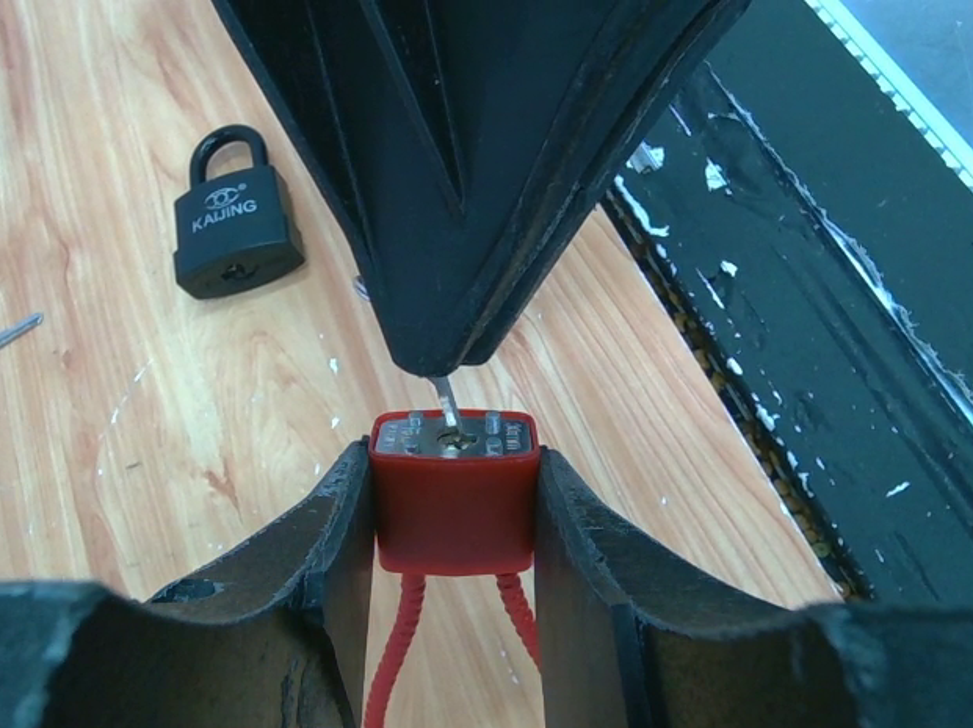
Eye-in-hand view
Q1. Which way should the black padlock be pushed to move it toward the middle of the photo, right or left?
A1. Right

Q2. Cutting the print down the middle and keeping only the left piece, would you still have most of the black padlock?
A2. Yes

